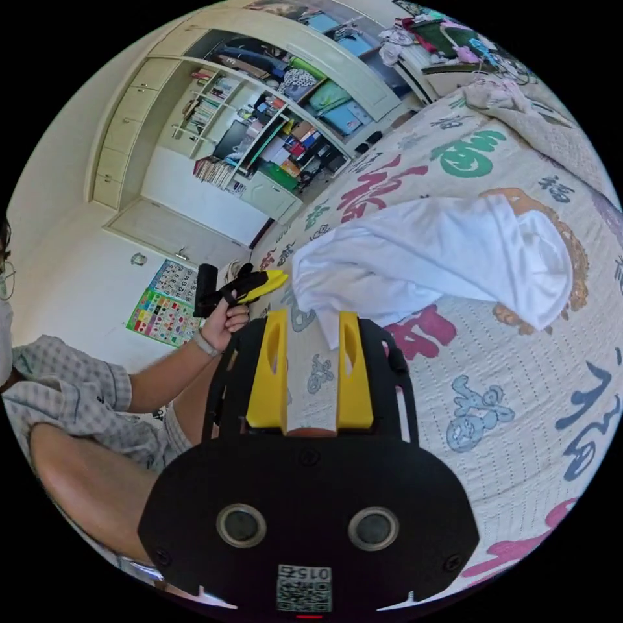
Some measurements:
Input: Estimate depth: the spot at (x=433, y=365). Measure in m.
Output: About 0.135 m from the camera.
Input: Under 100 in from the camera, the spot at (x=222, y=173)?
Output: Yes
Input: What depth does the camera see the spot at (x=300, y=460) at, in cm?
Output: Close to 4.3 cm.
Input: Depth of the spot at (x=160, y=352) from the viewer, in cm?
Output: Roughly 123.3 cm from the viewpoint.
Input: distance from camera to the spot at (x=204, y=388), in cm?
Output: It's about 35.6 cm away.
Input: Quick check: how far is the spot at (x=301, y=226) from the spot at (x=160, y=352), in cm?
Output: My estimate is 159.6 cm.
